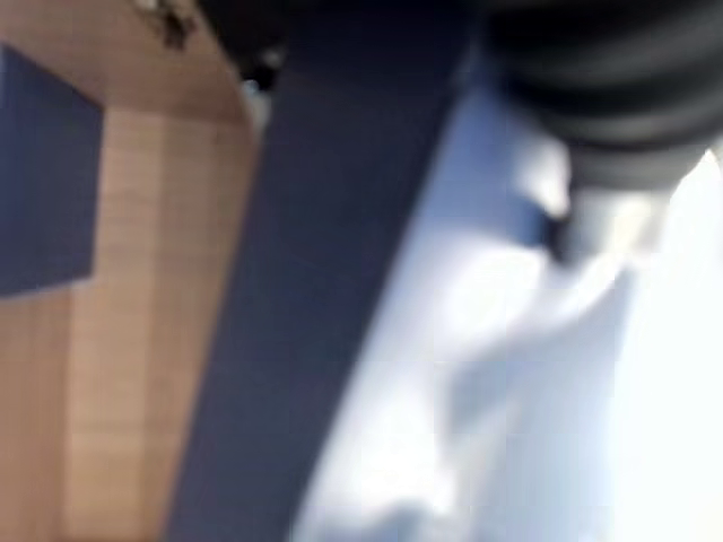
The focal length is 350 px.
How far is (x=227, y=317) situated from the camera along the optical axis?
0.07 m

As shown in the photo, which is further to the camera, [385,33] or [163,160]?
[163,160]

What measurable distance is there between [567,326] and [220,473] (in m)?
0.09

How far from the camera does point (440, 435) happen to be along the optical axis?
0.08 m

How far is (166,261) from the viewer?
44.0cm

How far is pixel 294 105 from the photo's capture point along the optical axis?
0.06 meters

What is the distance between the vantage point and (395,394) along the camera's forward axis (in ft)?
0.21

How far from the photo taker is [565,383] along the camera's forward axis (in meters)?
0.11

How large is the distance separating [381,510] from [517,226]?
6.4 centimetres

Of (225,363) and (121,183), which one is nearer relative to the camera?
(225,363)

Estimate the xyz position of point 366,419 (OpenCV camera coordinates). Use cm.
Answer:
(0.0, 2.2, 6.0)

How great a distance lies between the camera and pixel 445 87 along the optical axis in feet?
0.16

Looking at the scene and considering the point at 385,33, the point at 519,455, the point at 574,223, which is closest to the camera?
the point at 385,33

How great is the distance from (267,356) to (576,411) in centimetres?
10.4

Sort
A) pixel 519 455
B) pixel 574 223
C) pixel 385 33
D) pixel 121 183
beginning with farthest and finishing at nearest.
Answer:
pixel 121 183 > pixel 519 455 > pixel 574 223 > pixel 385 33

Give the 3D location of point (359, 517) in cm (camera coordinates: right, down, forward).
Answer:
(-0.2, 4.4, 7.0)

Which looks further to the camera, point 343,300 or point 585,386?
point 585,386

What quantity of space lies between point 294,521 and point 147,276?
45.9 cm

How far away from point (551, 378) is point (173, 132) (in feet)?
1.58

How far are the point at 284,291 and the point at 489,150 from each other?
0.04 m

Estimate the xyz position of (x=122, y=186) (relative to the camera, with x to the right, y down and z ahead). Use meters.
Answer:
(-0.290, -0.123, 0.417)

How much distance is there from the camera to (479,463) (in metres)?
0.09

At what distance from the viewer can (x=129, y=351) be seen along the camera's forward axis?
0.44m
